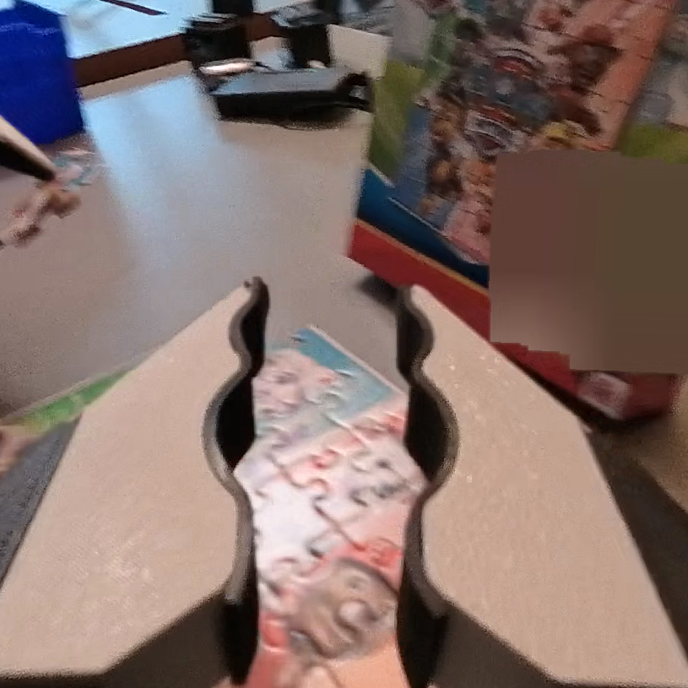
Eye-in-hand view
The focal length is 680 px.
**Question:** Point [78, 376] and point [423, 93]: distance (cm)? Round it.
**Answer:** approx. 22 cm

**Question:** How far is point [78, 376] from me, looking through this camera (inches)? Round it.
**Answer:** approx. 13 in

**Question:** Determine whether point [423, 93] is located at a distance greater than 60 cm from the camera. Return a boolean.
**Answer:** false

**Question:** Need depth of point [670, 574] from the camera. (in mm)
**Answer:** approx. 74 mm

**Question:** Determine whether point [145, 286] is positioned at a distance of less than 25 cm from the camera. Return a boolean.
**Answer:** false

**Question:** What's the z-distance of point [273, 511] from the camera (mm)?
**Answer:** approx. 258 mm

